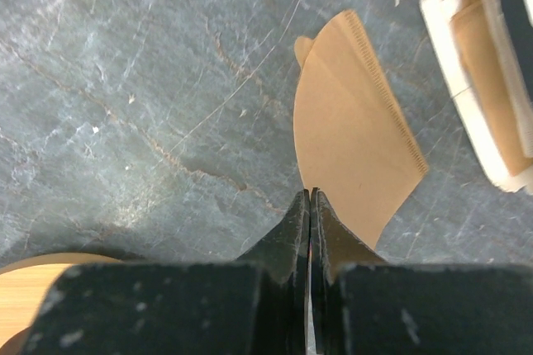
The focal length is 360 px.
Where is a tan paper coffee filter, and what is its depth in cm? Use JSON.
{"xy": [361, 161], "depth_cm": 22.3}
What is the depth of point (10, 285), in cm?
16.4
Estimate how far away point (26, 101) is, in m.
0.17
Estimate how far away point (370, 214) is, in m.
0.23
